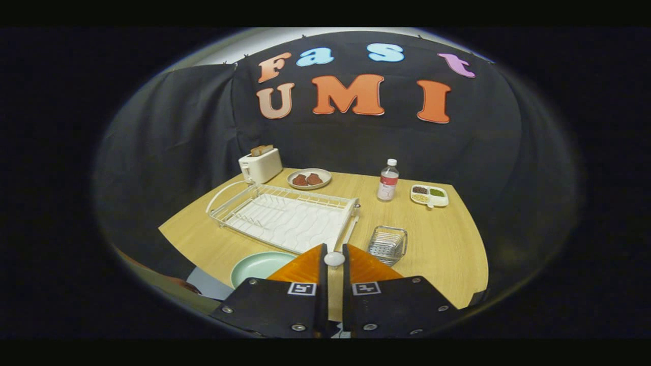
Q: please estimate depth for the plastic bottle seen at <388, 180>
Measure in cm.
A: In this image, the depth of the plastic bottle seen at <388, 180> is roughly 54.6 centimetres.
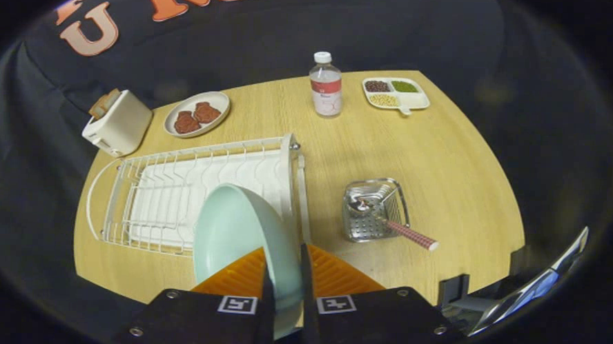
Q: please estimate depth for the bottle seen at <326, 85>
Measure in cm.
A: In this image, the depth of the bottle seen at <326, 85> is roughly 40.9 centimetres.
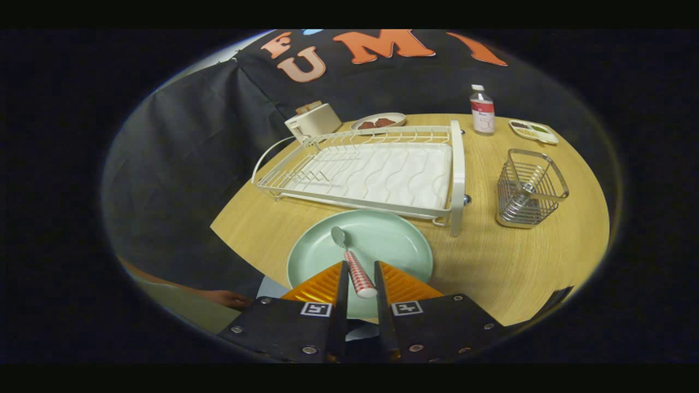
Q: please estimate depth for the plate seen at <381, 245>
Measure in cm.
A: In this image, the depth of the plate seen at <381, 245> is roughly 25.3 centimetres.
